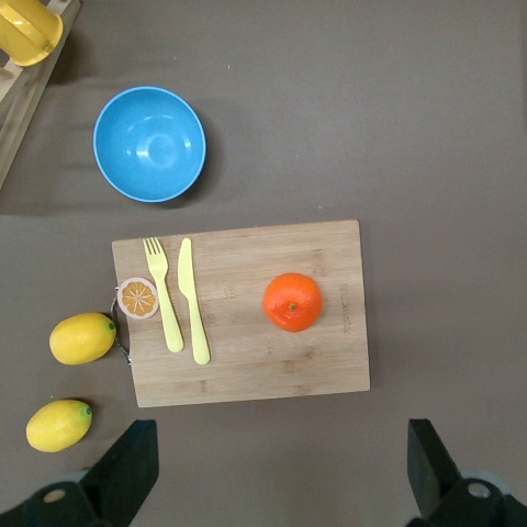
> Along the gripper's pointing direction, how far is the fingertip plane from the wooden cutting board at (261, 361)?
[A] 73.2 in [B] 154.4 in [C] 16.4 in [D] 34.7 in
C
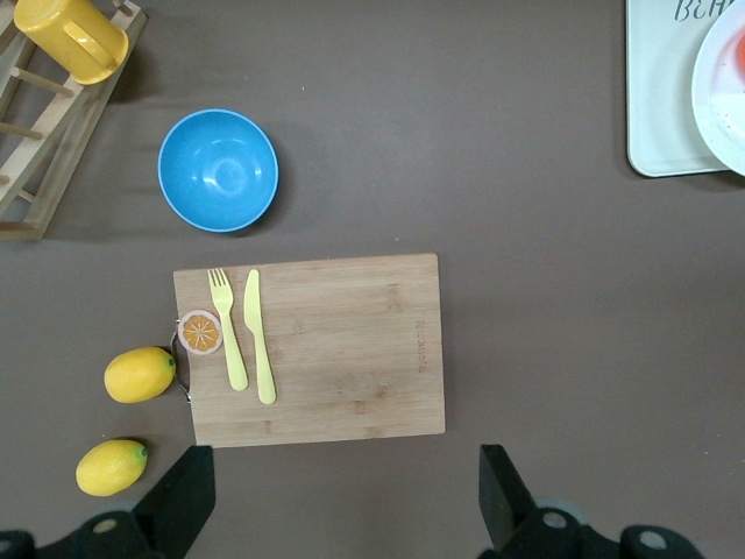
> Along the gripper's pointing direction, how far is the fingertip plane from the wooden cutting board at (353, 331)?
[A] 10.6 in [B] 16.0 in [C] 24.2 in
B
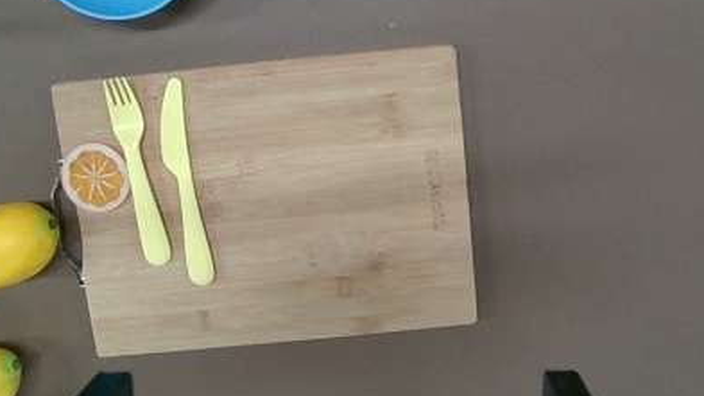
> Along the gripper's pointing direction, how far is the fingertip plane from the wooden cutting board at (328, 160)?
[A] 23.7 in [B] 10.9 in [C] 16.1 in [D] 7.4 in
C
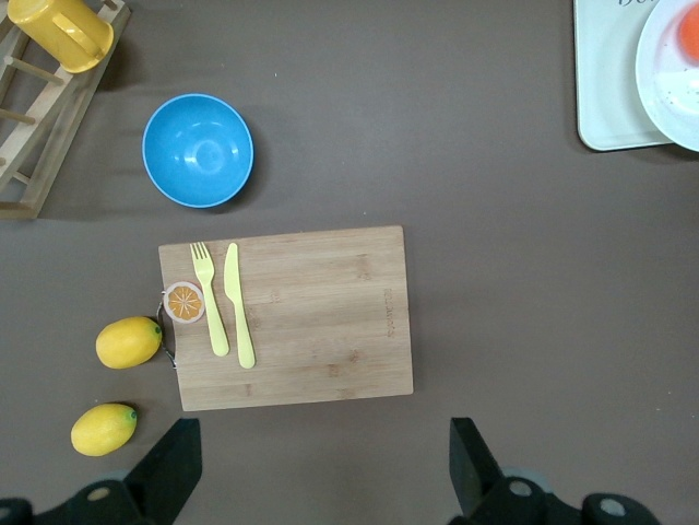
> Along the gripper's pointing direction, how far is the fingertip plane from the wooden cutting board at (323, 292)?
[A] 16.3 in [B] 31.6 in
A
